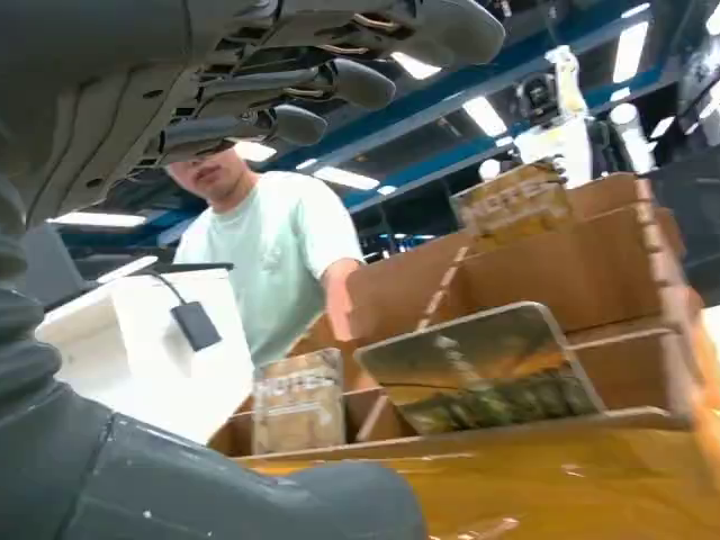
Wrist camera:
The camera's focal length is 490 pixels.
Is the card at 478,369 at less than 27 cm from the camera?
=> yes
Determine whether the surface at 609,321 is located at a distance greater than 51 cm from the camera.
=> no
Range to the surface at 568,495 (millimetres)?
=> 118 mm
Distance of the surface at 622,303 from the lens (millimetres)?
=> 218 mm
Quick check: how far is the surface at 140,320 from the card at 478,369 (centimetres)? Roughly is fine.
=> 63 cm
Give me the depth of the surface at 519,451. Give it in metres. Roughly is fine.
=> 0.12 m
